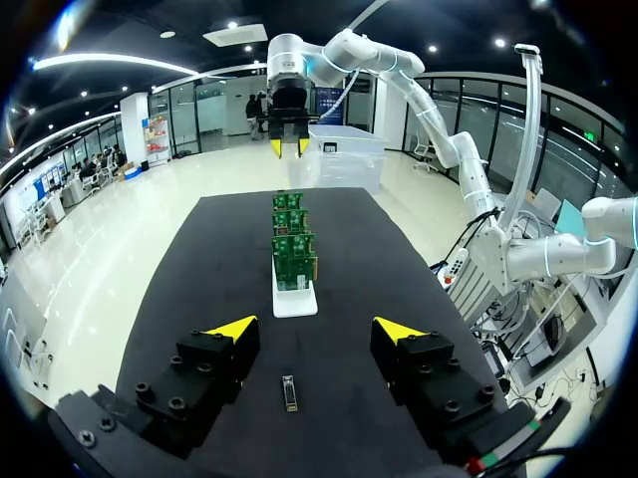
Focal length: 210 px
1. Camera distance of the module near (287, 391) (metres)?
roughly 0.244 m
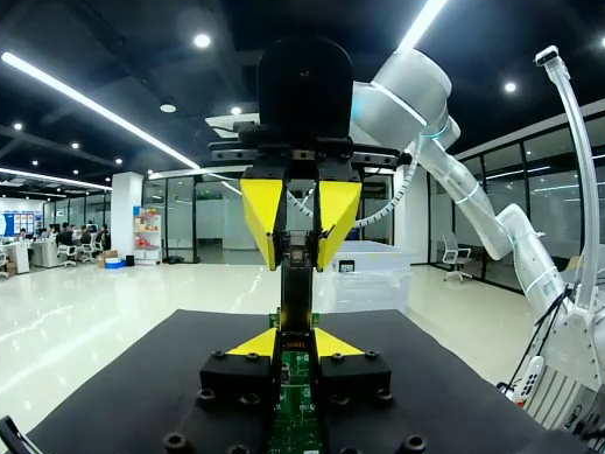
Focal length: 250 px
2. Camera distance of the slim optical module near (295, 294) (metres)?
roughly 0.113 m
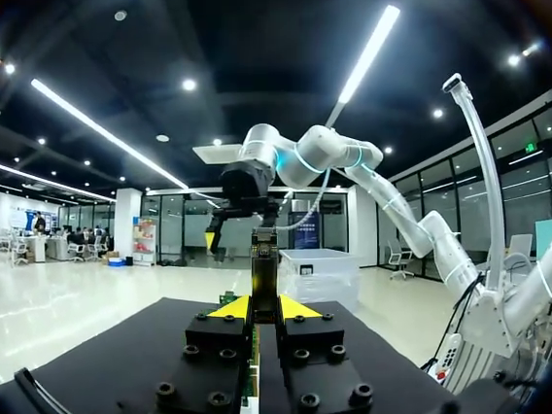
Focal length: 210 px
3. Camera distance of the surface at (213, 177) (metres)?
roughly 5.242 m
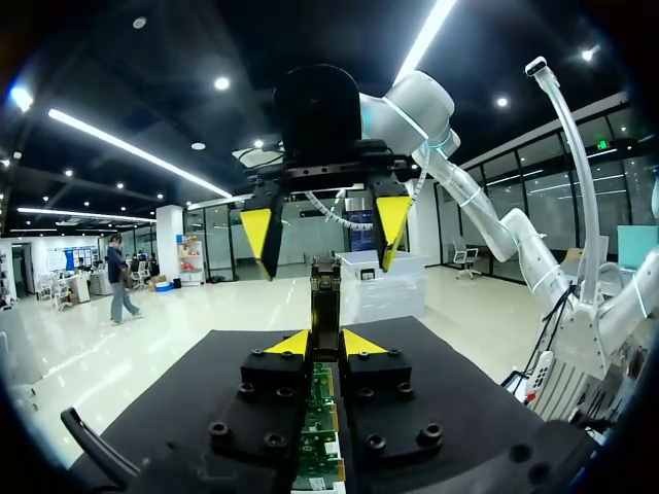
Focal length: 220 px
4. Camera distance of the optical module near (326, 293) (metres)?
roughly 0.102 m
